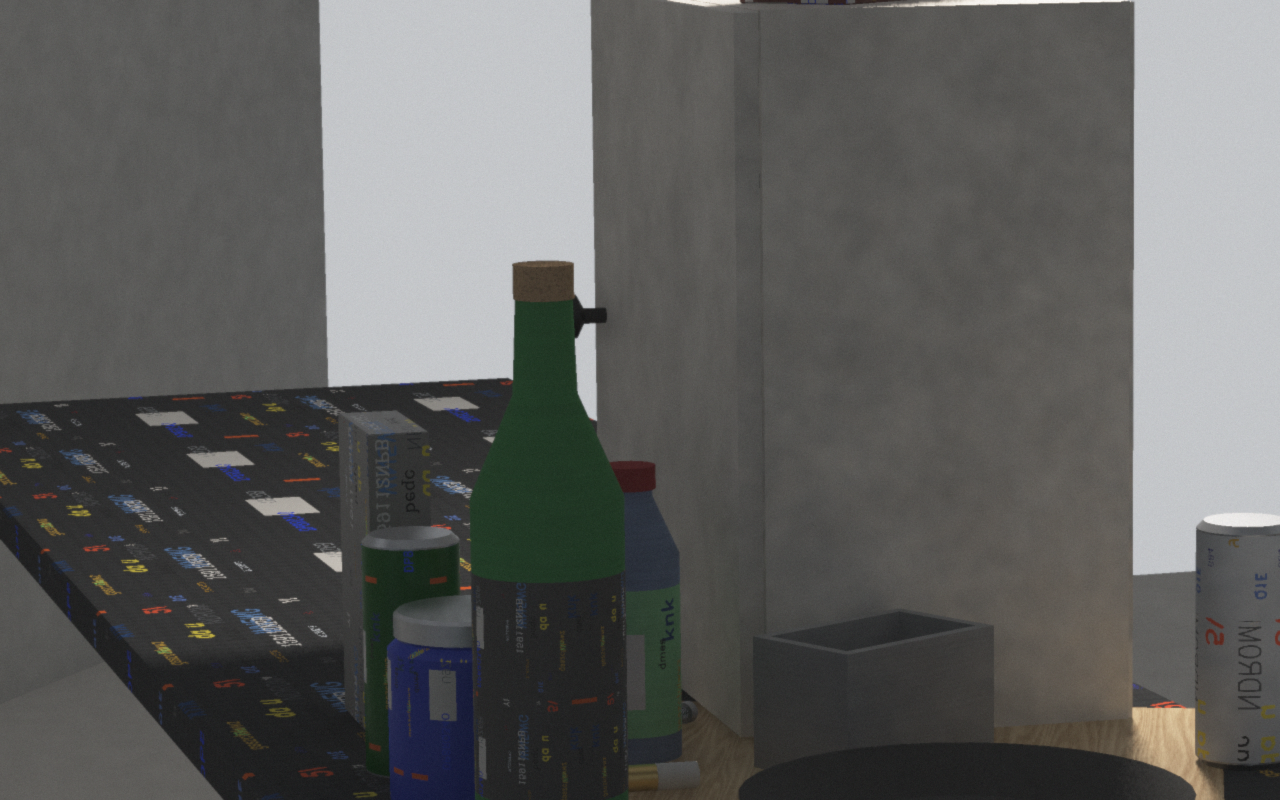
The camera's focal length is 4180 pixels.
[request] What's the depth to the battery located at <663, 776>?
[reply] 223 centimetres
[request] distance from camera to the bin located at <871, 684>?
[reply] 224 centimetres
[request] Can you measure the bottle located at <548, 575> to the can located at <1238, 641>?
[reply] 44 centimetres
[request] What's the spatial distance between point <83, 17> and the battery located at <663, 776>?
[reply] 443 centimetres
